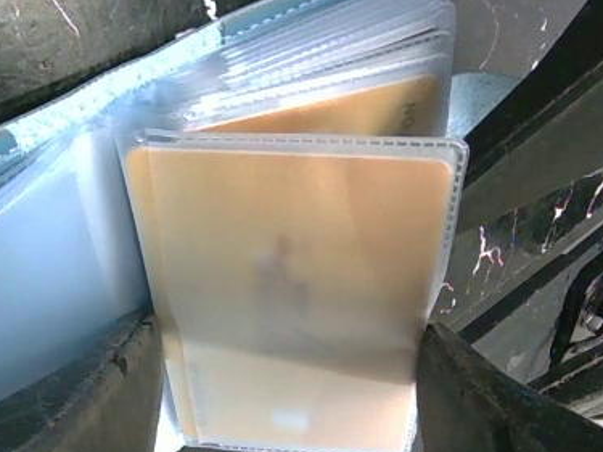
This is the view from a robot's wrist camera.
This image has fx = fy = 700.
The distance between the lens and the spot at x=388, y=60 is 0.13 m.
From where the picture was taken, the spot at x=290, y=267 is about 0.13 m away.
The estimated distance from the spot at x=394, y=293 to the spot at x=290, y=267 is 0.02 m.
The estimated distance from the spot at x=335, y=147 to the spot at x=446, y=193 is 0.02 m.
